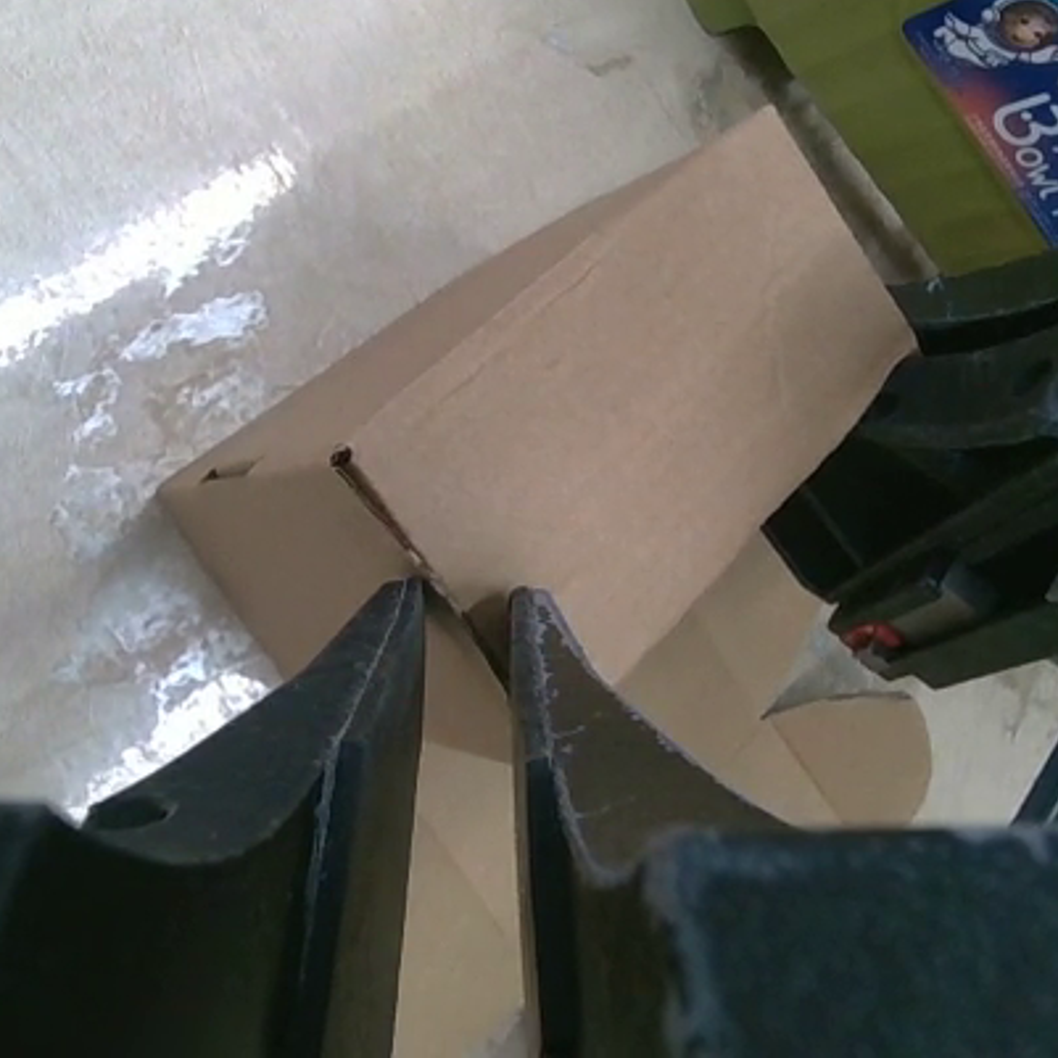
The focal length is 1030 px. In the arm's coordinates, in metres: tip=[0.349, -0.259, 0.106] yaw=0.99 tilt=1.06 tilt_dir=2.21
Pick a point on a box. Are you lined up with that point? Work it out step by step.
Box: at (589, 418)
Going straight down, the gripper lands at: (464, 603)
Offset right in the image ≈ 0.019 m
Offset up in the image ≈ 0.028 m
Image right, in the arm's axes = (cos(yaw), sin(yaw)) = (cos(0.99), sin(0.99)) = (0.549, 0.836)
Image up, in the arm's axes = (-sin(yaw), cos(yaw)) = (-0.836, 0.549)
Move = offset right × image right + offset up × image up = 0.019 × (0.549, 0.836) + 0.028 × (-0.836, 0.549) = (-0.013, 0.031) m
Goal = tip + move = (0.349, -0.259) + (-0.013, 0.031) = (0.336, -0.228) m
Length of the move = √((-0.013)² + 0.031²) = 0.034 m
Lined up (within 0.02 m)? 0.034 ≥ 0.02, so no
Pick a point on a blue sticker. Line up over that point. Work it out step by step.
Blue sticker: at (1006, 40)
Going straight down, the gripper lands at: (464, 603)
Offset right in the image ≈ 0.163 m
Offset up in the image ≈ 0.138 m
Image right, in the arm's axes = (cos(yaw), sin(yaw)) = (cos(0.99), sin(0.99)) = (0.549, 0.836)
Image up, in the arm's axes = (-sin(yaw), cos(yaw)) = (-0.836, 0.549)
Move = offset right × image right + offset up × image up = 0.163 × (0.549, 0.836) + 0.138 × (-0.836, 0.549) = (-0.026, 0.212) m
Goal = tip + move = (0.349, -0.259) + (-0.026, 0.212) = (0.323, -0.047) m
Length of the move = √((-0.026)² + 0.212²) = 0.214 m
Already lined up (within 0.02 m)? 0.214 ≥ 0.02, so no
